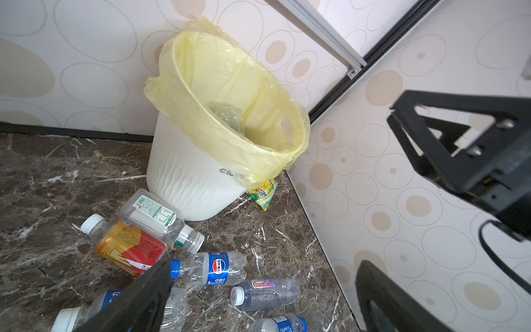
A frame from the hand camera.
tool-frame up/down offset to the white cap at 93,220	down by 128 mm
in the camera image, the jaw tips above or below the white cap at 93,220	below
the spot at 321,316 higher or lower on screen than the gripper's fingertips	lower
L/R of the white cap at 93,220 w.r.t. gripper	left
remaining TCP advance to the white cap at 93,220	182 mm
